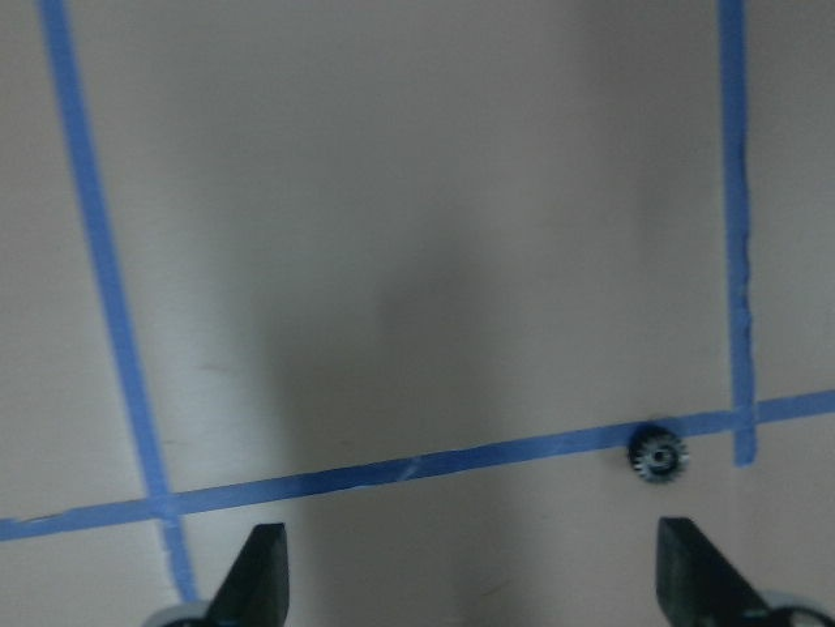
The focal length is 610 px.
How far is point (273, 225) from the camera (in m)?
0.236
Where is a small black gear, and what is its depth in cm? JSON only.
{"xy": [659, 456], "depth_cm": 26.0}
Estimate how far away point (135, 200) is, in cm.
23.3
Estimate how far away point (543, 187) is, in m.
0.234
